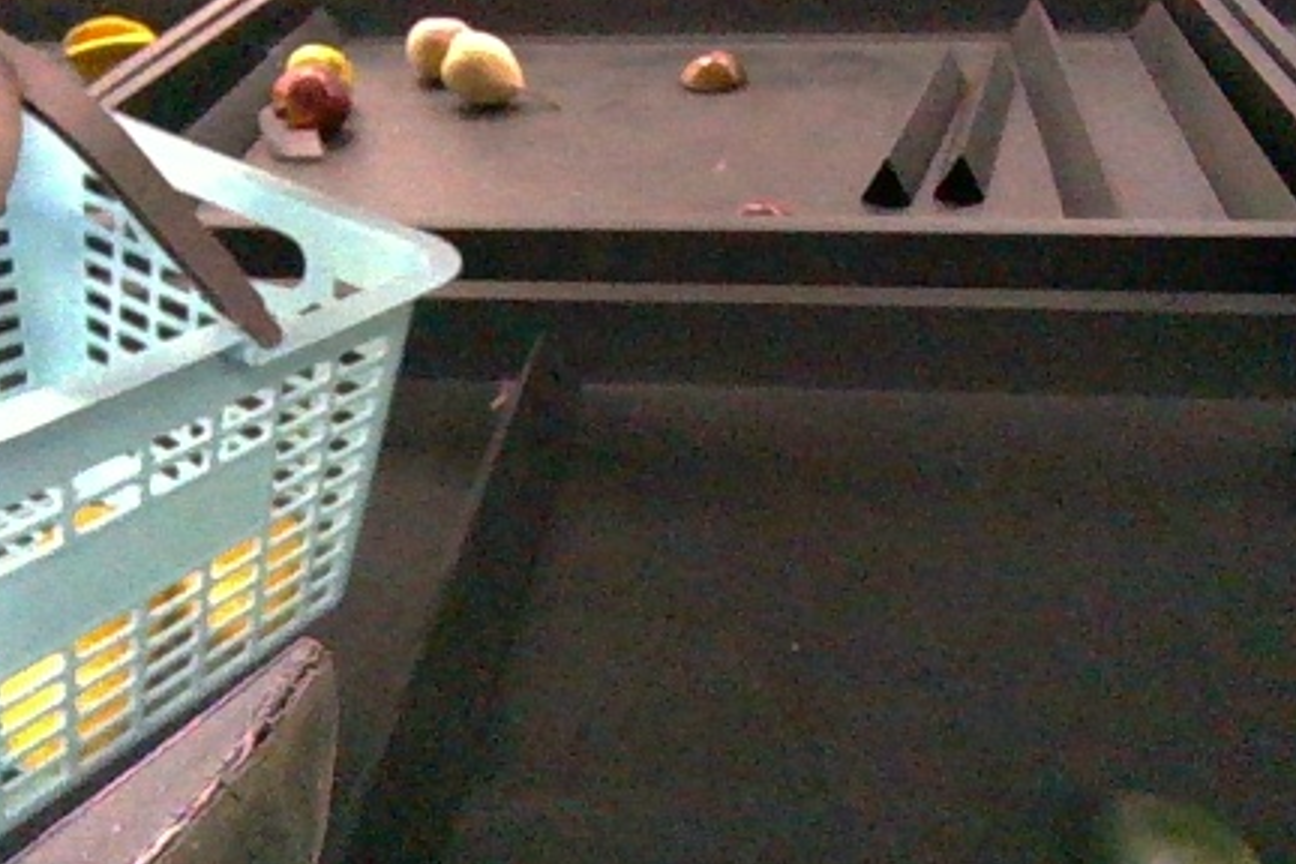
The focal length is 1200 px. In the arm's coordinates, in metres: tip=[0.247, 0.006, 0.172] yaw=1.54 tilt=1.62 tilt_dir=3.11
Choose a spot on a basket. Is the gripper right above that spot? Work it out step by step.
Basket: at (70, 472)
Going straight down, the gripper lands: below the picture
Gap right in the picture ≈ -0.210 m
Gap up in the picture ≈ 0.233 m
Picture right, in the arm's axes = (cos(yaw), sin(yaw)) = (cos(1.54), sin(1.54)) = (0.031, 1.000)
Picture up, in the arm's axes = (-sin(yaw), cos(yaw)) = (-1.000, 0.031)
Move = gap right × picture right + gap up × picture up = -0.210 × (0.031, 1.000) + 0.233 × (-1.000, 0.031) = (-0.240, -0.203) m
Goal = tip + move = (0.247, 0.006) + (-0.240, -0.203) = (0.007, -0.197) m
Length of the move = √((-0.240)² + (-0.203)²) = 0.314 m
Lined up (within 0.02 m)? 0.314 ≥ 0.02, so no
